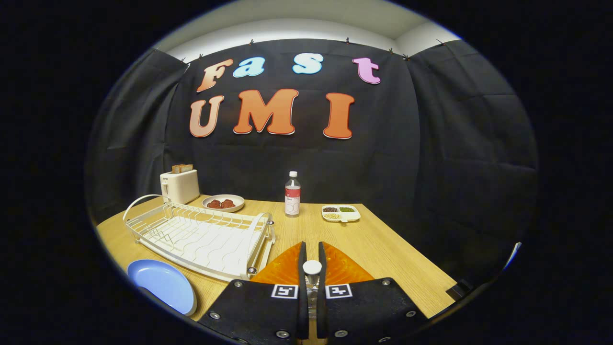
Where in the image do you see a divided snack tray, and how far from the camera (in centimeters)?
(341, 212), 58.7 centimeters

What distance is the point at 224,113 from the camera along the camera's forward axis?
73.1 centimetres

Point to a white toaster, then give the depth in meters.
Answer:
(179,186), 0.492 meters

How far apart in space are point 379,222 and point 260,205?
20.07 inches

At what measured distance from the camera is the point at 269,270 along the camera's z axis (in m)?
0.089

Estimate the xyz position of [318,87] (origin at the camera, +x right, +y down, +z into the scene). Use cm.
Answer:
(4.1, -56.5, 71.6)

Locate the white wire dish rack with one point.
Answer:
(201,235)

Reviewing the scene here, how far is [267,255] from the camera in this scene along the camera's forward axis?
12.18 inches

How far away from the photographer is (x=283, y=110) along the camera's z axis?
28.98 inches

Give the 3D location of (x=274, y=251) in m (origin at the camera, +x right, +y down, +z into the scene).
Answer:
(-0.090, 0.209, 0.347)

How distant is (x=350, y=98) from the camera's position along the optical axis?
2.396 feet

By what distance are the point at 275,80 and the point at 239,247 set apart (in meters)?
0.911

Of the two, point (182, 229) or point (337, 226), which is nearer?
point (182, 229)

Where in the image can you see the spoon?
(312, 267)

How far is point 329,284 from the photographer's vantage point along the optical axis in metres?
0.072

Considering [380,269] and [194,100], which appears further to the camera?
[194,100]

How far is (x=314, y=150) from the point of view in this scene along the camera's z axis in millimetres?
780

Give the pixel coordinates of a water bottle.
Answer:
[291, 194]

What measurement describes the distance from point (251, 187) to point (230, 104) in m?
0.570

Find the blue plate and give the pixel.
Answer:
(163,283)

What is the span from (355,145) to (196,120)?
988mm

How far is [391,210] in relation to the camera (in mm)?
809

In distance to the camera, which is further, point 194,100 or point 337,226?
point 194,100
